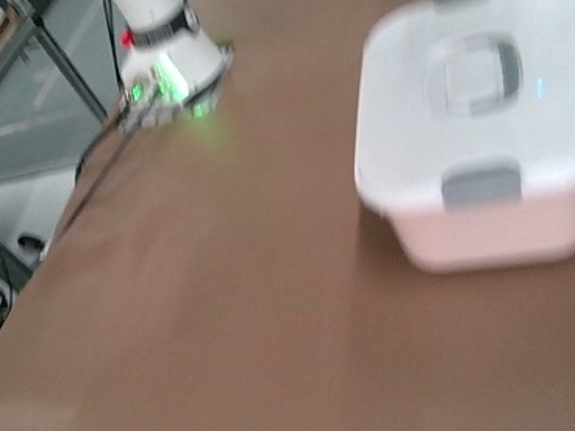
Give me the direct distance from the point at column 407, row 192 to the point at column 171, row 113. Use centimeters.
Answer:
67.3
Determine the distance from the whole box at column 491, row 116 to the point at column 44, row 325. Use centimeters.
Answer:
68.5
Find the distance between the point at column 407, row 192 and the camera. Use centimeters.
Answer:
59.6
